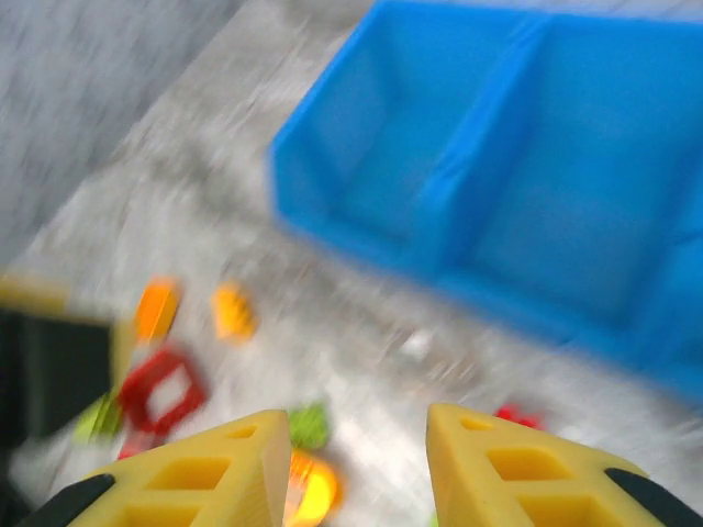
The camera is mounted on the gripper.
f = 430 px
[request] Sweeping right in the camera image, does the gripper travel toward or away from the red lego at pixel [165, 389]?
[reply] away from
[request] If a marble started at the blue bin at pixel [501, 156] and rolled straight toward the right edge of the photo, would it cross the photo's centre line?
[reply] no
